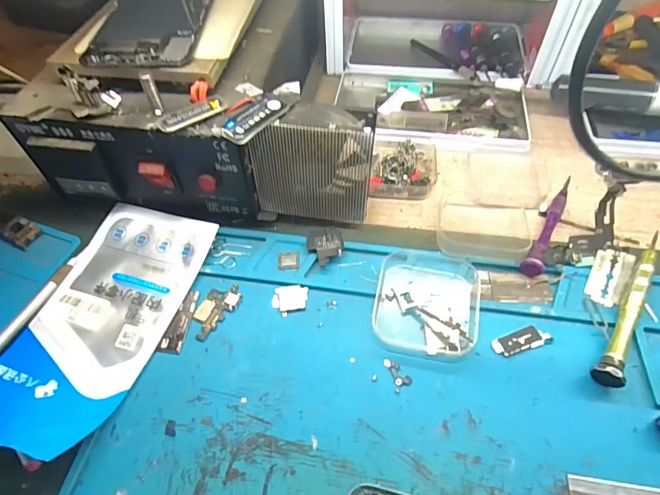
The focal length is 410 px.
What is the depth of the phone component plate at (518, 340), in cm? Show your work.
Edges: (495, 352), (548, 333)
Physical size parallel to the image plane ≈ 3.4 cm
Size in pixels = √((548 - 495)² + (352 - 333)²) = 56 px
Distance from the camera = focal length × physical size / size in pixels = 410 × 3.4 / 56 = 24.9 cm
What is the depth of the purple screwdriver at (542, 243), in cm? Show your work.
Edges: (570, 177), (523, 274)
Physical size parallel to the image plane ≈ 7.9 cm
Size in pixels = √((570 - 523)² + (274 - 177)²) = 108 px
Distance from the camera = focal length × physical size / size in pixels = 410 × 7.9 / 108 = 30.0 cm
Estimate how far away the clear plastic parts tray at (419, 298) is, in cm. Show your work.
Edges: (373, 305), (480, 305)
Physical size parallel to the image plane ≈ 6.9 cm
Size in pixels = 480 - 373 = 107 px
Distance from the camera = focal length × physical size / size in pixels = 410 × 6.9 / 107 = 26.4 cm
